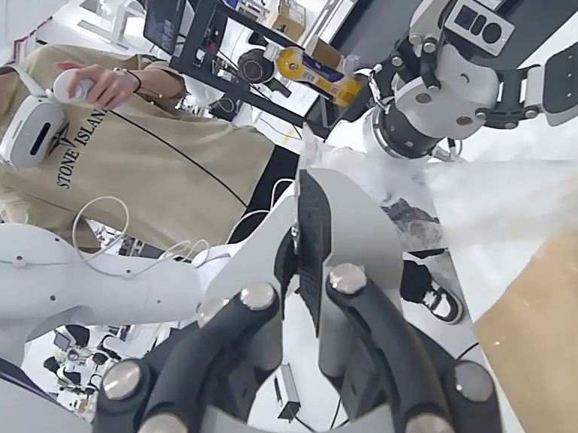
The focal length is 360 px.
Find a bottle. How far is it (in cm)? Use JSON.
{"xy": [293, 63], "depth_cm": 66.5}
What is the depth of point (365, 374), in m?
0.075
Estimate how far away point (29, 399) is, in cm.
29.1
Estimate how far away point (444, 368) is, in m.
0.071
